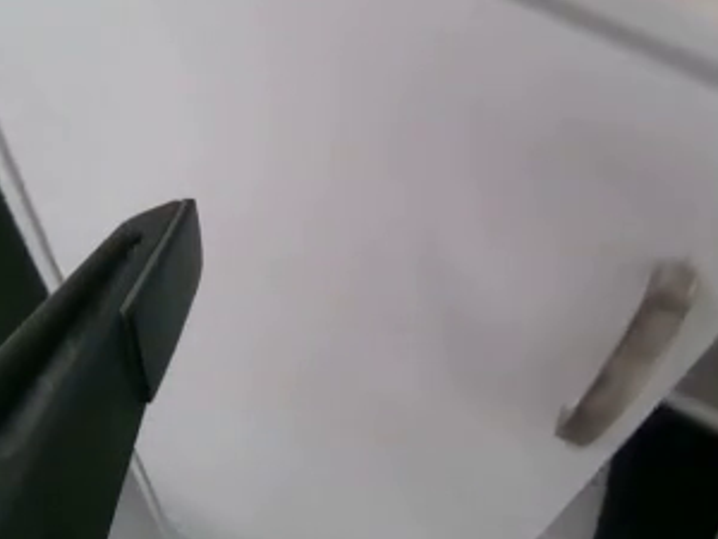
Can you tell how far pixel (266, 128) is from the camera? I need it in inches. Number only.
10.7

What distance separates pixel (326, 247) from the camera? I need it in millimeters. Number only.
306

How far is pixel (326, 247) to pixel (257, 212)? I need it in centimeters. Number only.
3.1

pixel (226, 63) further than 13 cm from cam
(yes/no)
yes

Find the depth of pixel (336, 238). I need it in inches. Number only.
11.8

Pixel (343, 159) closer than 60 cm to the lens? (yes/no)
yes

